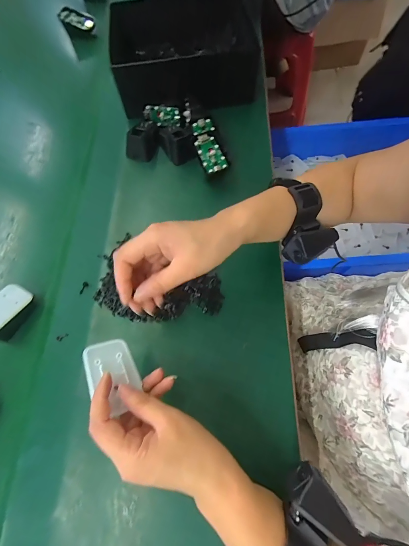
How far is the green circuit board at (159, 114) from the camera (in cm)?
46.1
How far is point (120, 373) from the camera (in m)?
0.255
